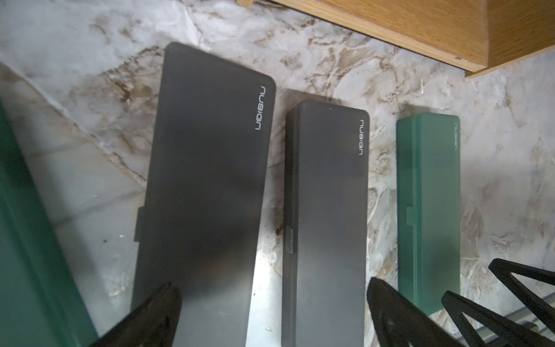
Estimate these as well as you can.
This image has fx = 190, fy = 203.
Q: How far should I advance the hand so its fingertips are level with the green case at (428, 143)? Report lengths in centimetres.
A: ~12.7cm
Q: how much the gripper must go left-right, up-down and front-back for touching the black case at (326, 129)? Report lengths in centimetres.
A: 4.0cm to the right / 5.3cm up / 8.6cm forward
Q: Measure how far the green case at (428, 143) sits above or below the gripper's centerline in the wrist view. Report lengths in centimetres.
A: 3.1cm up
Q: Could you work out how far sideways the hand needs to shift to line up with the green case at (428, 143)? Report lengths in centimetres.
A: 15.5cm to the right
